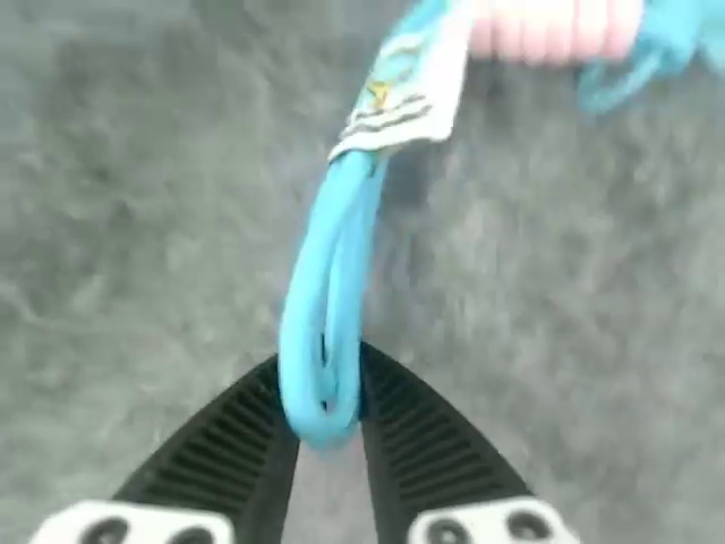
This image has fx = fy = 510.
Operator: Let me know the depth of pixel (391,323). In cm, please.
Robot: 12.7 centimetres, roughly.
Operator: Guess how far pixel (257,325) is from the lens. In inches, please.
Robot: That's 4.9 inches.
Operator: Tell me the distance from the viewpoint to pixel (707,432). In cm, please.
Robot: 14.0 centimetres or so.
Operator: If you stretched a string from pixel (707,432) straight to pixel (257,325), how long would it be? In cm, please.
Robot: I get 12.4 centimetres.
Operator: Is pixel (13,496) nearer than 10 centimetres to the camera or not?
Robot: no
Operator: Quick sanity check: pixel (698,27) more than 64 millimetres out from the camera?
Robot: yes
